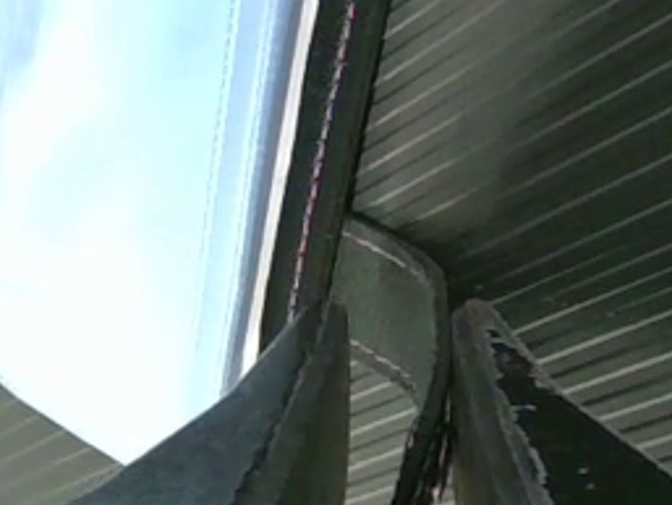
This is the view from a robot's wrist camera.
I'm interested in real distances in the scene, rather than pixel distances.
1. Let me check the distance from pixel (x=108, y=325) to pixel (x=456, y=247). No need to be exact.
67mm.
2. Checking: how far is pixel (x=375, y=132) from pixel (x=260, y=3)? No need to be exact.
24mm.
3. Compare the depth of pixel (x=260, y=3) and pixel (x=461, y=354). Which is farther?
Pixel (x=260, y=3).
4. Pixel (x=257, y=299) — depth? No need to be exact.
170mm.
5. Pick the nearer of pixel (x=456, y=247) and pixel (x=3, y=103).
Pixel (x=456, y=247).
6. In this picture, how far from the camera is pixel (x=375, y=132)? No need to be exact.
161mm.
